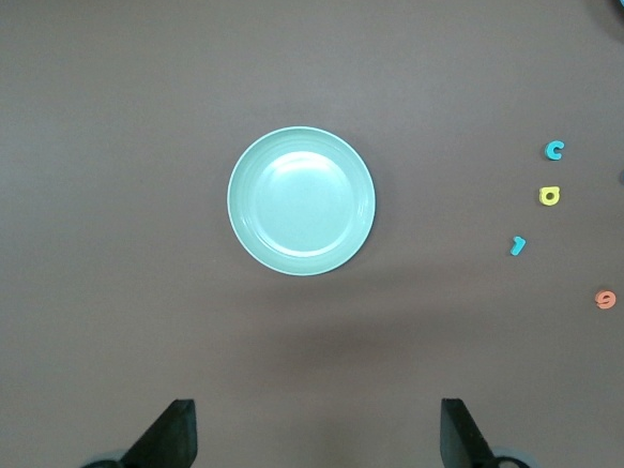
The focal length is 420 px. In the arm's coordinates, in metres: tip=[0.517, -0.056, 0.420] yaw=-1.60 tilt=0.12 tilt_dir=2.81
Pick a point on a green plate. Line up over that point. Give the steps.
Green plate: at (301, 200)
Going straight down, the gripper lands at: (348, 236)
Gap right in the image: about -0.064 m
Gap up in the image: about 0.049 m
Image right, in the arm's axes = (cos(yaw), sin(yaw)) = (cos(-1.60), sin(-1.60)) = (-0.029, -1.000)
Image up, in the arm's axes = (-sin(yaw), cos(yaw)) = (1.000, -0.029)
Move = gap right * image right + gap up * image up = -0.064 * (-0.029, -1.000) + 0.049 * (1.000, -0.029) = (0.051, 0.063) m
New position = tip + move = (0.517, -0.056) + (0.051, 0.063) = (0.568, 0.007) m
Length of the move = sqrt(0.051^2 + 0.063^2) = 0.081 m
Lined up before moving (within 0.02 m)? 0.081 >= 0.02, so no
